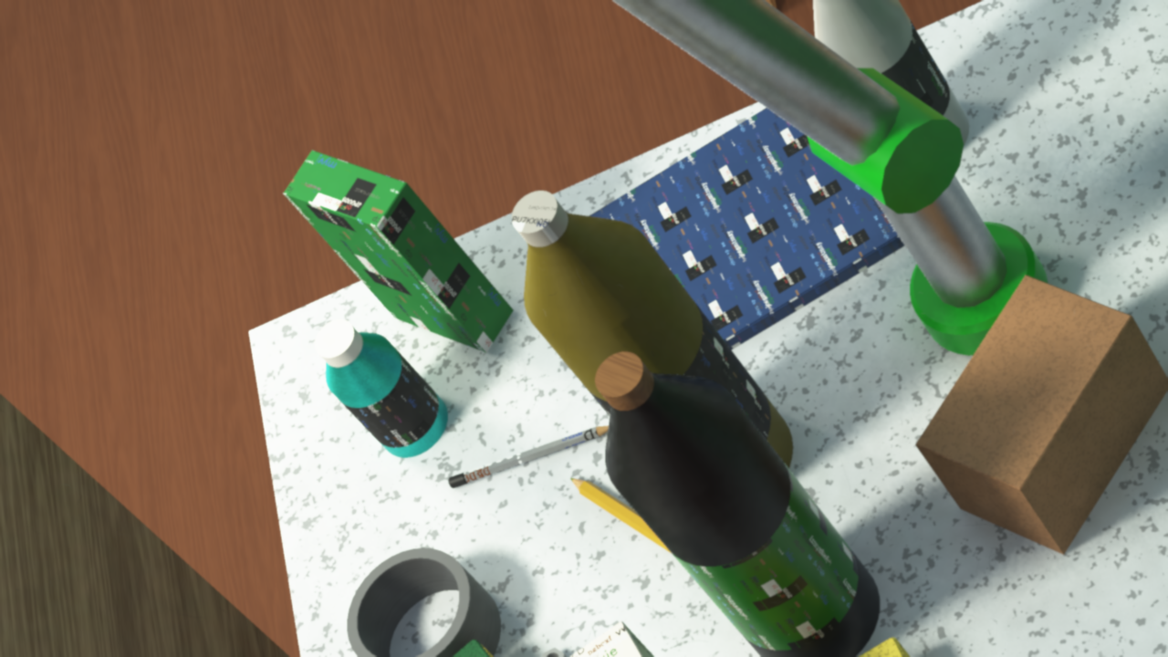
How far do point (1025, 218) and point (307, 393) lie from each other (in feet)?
1.782

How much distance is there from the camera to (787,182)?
7.790 ft

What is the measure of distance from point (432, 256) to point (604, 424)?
165 millimetres

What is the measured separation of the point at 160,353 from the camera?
3.714 metres

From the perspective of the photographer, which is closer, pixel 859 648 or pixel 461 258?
pixel 859 648

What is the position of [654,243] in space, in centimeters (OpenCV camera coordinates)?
(4.9, -6.0, 239.7)

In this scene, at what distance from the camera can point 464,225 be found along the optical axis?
3.623 m

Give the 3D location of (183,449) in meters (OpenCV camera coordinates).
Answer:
(-0.423, 0.128, 3.627)

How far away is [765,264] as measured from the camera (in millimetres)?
2345

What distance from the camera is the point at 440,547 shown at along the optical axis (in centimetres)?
235.3

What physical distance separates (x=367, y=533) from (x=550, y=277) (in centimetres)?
38.3

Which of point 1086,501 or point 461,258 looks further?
point 461,258

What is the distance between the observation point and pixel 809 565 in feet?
6.859

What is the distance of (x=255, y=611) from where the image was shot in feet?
11.388

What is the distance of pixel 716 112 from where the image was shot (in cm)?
355.6

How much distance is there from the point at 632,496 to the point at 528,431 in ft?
1.225

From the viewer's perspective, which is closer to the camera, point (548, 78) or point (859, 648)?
point (859, 648)

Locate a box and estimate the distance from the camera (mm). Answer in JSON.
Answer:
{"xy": [399, 250], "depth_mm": 2321}
